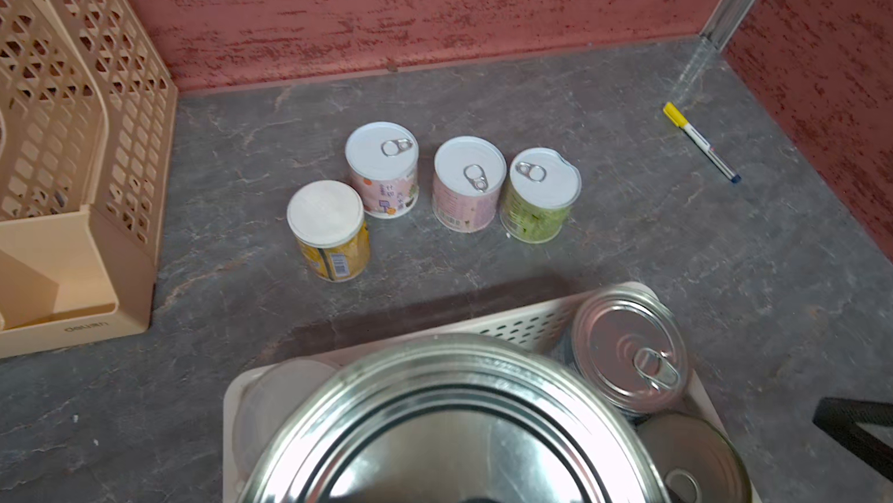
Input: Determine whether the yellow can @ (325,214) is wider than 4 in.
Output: No.
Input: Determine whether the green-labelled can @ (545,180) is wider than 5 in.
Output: No.
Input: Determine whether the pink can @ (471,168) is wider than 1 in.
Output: Yes.
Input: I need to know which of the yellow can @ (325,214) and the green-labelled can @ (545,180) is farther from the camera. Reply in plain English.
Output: It would be the green-labelled can.
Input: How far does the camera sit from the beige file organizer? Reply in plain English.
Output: That's 15.1 in.
